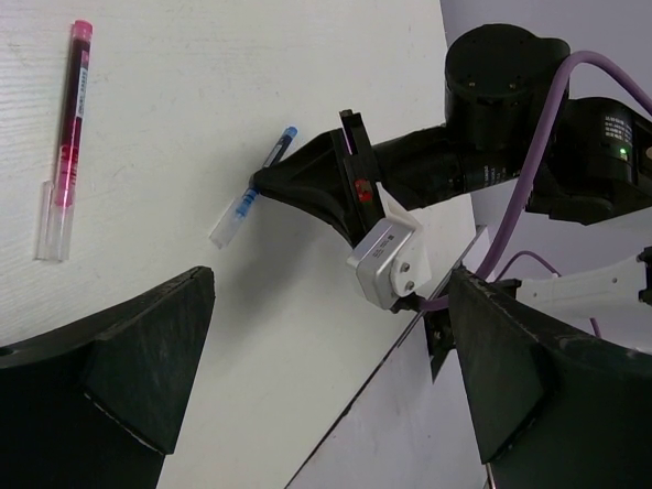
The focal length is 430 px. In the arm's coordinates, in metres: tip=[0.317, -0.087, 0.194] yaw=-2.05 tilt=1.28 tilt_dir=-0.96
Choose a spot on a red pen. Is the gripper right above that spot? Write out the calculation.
Red pen: at (60, 191)
Going straight down, the gripper lands at: (71, 279)
Gap right in the picture ≈ -0.013 m
Gap up in the picture ≈ 0.049 m
Picture right, in the arm's axes = (cos(yaw), sin(yaw)) = (cos(-2.05), sin(-2.05)) = (-0.461, -0.887)
Picture up, in the arm's axes = (-sin(yaw), cos(yaw)) = (0.887, -0.461)
Move = gap right × picture right + gap up × picture up = -0.013 × (-0.461, -0.887) + 0.049 × (0.887, -0.461) = (0.049, -0.011) m
Goal = tip + move = (0.317, -0.087) + (0.049, -0.011) = (0.366, -0.098) m
Length of the move = √(0.049² + (-0.011)²) = 0.050 m
Lined up (within 0.02 m)? 0.050 ≥ 0.02, so no
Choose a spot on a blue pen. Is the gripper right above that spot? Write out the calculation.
Blue pen: at (236, 214)
Going straight down, the gripper lands at: (71, 279)
Gap right in the picture ≈ 0.123 m
Gap up in the picture ≈ 0.056 m
Picture right, in the arm's axes = (cos(yaw), sin(yaw)) = (cos(-2.05), sin(-2.05)) = (-0.461, -0.887)
Picture up, in the arm's axes = (-sin(yaw), cos(yaw)) = (0.887, -0.461)
Move = gap right × picture right + gap up × picture up = 0.123 × (-0.461, -0.887) + 0.056 × (0.887, -0.461) = (-0.007, -0.135) m
Goal = tip + move = (0.317, -0.087) + (-0.007, -0.135) = (0.310, -0.222) m
Length of the move = √((-0.007)² + (-0.135)²) = 0.135 m
Lined up (within 0.02 m)? 0.135 ≥ 0.02, so no
